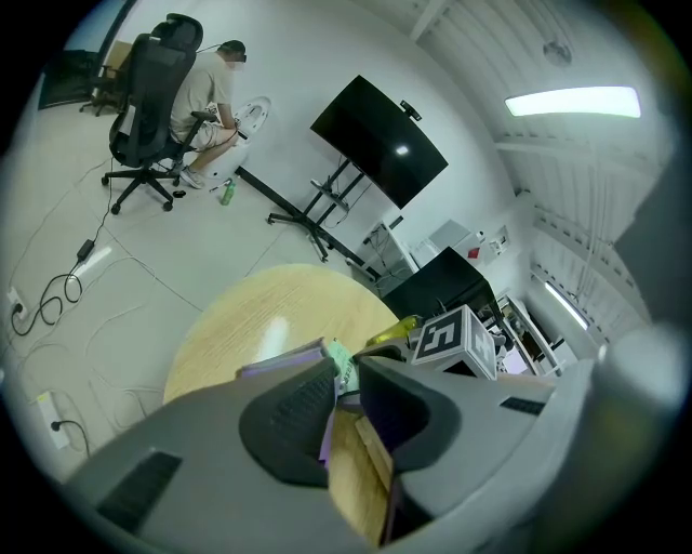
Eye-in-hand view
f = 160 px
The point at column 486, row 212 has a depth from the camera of 321 cm.
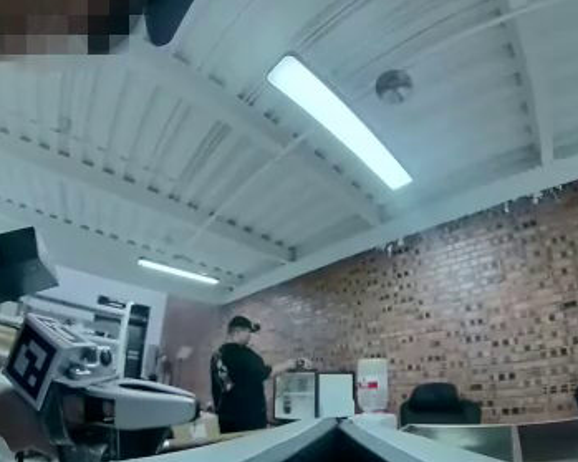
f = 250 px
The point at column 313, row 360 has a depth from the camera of 325 cm.
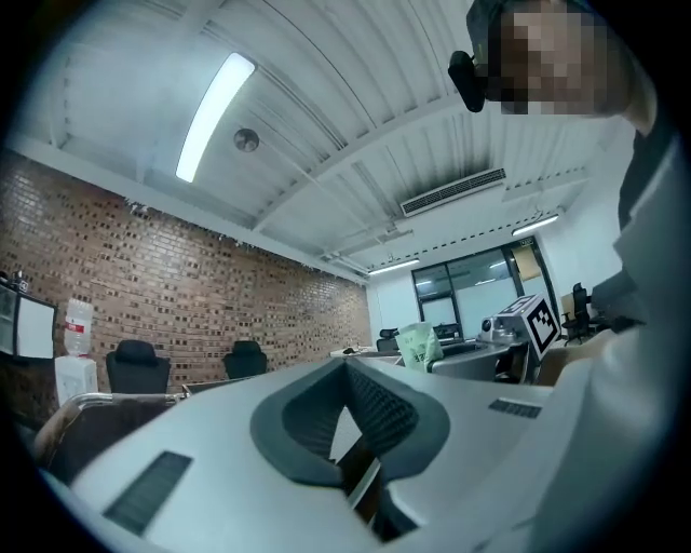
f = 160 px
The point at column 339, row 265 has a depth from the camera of 468 cm.
